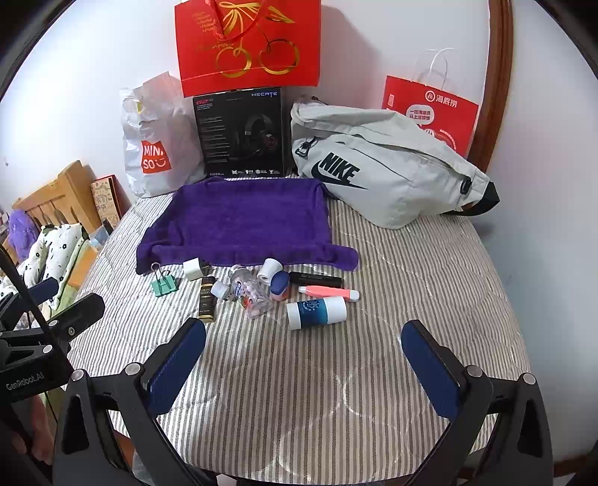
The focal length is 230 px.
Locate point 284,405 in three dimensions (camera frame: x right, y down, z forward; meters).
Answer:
(-0.023, 0.176, 0.228)

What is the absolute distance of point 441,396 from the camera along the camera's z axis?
0.064 metres

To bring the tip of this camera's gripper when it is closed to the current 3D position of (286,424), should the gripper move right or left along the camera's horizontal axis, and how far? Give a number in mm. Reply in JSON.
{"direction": "left", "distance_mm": 21}

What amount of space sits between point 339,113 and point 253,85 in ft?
0.631

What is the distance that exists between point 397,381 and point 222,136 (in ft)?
1.926

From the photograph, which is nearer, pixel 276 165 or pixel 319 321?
pixel 319 321

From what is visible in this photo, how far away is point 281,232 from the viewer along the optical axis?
0.416 metres

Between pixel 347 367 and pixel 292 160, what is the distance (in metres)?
0.507

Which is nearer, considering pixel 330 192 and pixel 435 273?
pixel 435 273

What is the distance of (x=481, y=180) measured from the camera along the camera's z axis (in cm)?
32.5

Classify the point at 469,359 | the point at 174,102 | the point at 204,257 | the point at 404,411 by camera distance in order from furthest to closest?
the point at 174,102
the point at 204,257
the point at 469,359
the point at 404,411

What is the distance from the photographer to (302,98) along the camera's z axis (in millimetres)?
449

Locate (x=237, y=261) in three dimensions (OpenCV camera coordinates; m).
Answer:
(-0.106, 0.010, 0.359)

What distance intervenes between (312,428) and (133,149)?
669 millimetres

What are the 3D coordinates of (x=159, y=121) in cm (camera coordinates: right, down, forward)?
(-31.2, -28.7, 36.3)

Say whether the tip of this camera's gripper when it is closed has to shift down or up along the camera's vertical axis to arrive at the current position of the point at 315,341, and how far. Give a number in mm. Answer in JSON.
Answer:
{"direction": "down", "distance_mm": 76}

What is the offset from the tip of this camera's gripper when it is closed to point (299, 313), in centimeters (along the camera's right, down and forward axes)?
(-0.7, 3.6, 15.0)

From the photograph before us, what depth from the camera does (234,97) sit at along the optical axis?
399 millimetres

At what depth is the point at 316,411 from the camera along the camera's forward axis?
0.224 metres

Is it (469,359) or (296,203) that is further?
(296,203)

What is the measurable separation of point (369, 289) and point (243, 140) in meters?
0.427

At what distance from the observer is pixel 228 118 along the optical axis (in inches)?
17.24

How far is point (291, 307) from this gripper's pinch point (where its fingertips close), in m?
0.158

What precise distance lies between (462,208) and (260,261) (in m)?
0.475

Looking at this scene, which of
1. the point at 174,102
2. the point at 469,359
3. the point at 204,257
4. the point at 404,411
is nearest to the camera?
the point at 404,411

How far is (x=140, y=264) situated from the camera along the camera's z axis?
1.090 feet

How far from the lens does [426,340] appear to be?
0.083 metres
